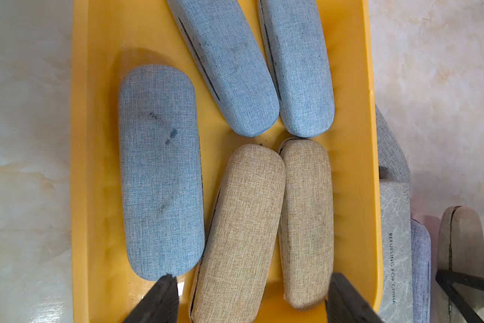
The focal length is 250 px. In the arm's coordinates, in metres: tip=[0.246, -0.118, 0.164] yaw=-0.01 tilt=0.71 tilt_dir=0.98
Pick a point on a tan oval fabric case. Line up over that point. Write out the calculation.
Tan oval fabric case: pixel (232, 272)
Spot straight below the gripper: (186, 234)
Offset right in the picture ≈ 0.038 m
Offset up in the picture ≈ -0.033 m
Picture right, in the arm's axes = (cos(yaw), sin(yaw)) = (cos(-0.01), sin(-0.01)) = (1.000, -0.010)
Picture up, in the arm's axes = (-sin(yaw), cos(yaw)) = (0.010, 1.000)
Move = offset right * picture right + offset up * picture up = 0.038 * (1.000, -0.010) + (-0.033) * (0.010, 1.000) = (0.038, -0.033) m
Goal = tip + move = (0.246, -0.118) + (0.038, -0.033) = (0.284, -0.151) m
Distance to move = sqrt(0.038^2 + (-0.033)^2) = 0.050 m
Lined up already (within 0.02 m)? 0.050 >= 0.02, so no
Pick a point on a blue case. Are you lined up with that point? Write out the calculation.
Blue case: pixel (162, 187)
Spot straight below the gripper: (186, 234)
Offset right in the picture ≈ -0.019 m
Offset up in the picture ≈ 0.034 m
Picture right, in the arm's axes = (cos(yaw), sin(yaw)) = (cos(-0.01), sin(-0.01)) = (1.000, -0.010)
Picture up, in the arm's axes = (-sin(yaw), cos(yaw)) = (0.010, 1.000)
Move = offset right * picture right + offset up * picture up = -0.019 * (1.000, -0.010) + 0.034 * (0.010, 1.000) = (-0.019, 0.034) m
Goal = tip + move = (0.246, -0.118) + (-0.019, 0.034) = (0.227, -0.084) m
Distance to move = sqrt((-0.019)^2 + 0.034^2) = 0.039 m
Lined up (within 0.02 m)? 0.039 >= 0.02, so no
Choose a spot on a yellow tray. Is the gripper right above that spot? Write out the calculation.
Yellow tray: pixel (127, 35)
Spot straight below the gripper: (186, 234)
Offset right in the picture ≈ -0.048 m
Offset up in the picture ≈ 0.155 m
Picture right, in the arm's axes = (cos(yaw), sin(yaw)) = (cos(-0.01), sin(-0.01)) = (1.000, -0.010)
Picture up, in the arm's axes = (-sin(yaw), cos(yaw)) = (0.010, 1.000)
Move = offset right * picture right + offset up * picture up = -0.048 * (1.000, -0.010) + 0.155 * (0.010, 1.000) = (-0.046, 0.155) m
Goal = tip + move = (0.246, -0.118) + (-0.046, 0.155) = (0.200, 0.037) m
Distance to move = sqrt((-0.046)^2 + 0.155^2) = 0.162 m
Lined up (within 0.02 m)? 0.162 >= 0.02, so no
